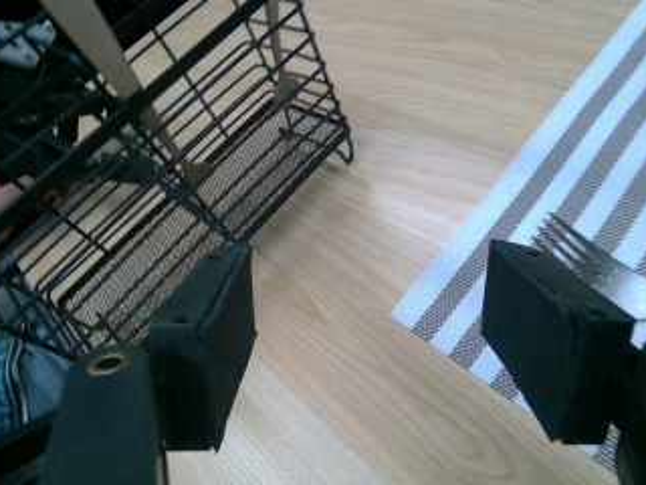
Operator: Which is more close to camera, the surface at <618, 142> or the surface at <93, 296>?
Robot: Between the surface at <618, 142> and the surface at <93, 296>, the lens is nearest to the surface at <618, 142>.
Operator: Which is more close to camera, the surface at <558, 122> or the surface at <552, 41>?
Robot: Between the surface at <558, 122> and the surface at <552, 41>, the lens is nearest to the surface at <558, 122>.
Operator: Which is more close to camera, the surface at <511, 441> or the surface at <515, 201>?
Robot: Between the surface at <511, 441> and the surface at <515, 201>, the lens is nearest to the surface at <511, 441>.
